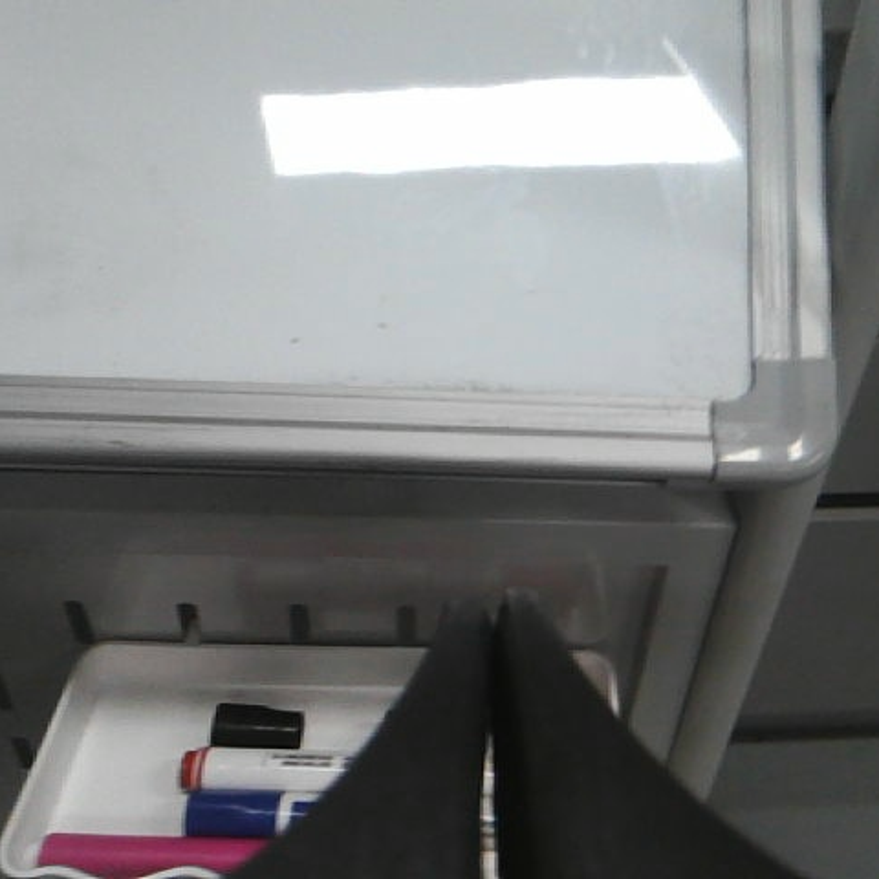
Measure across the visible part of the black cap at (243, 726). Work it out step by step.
Actual span ≈ 3.3 cm
Edge pixels: (211, 726), (303, 726)
Apparent span = 303 - 211 = 92 px
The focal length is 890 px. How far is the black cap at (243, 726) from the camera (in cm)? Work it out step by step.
Depth = focal length · actual span / apparent span = 890 · 3.3 / 92 = 31.9 cm
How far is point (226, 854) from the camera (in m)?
0.289
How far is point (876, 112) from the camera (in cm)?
21.6
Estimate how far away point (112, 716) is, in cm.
32.7
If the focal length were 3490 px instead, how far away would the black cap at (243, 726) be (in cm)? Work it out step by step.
Depth = focal length · actual span / apparent span = 3490 · 3.3 / 92 = 125.2 cm
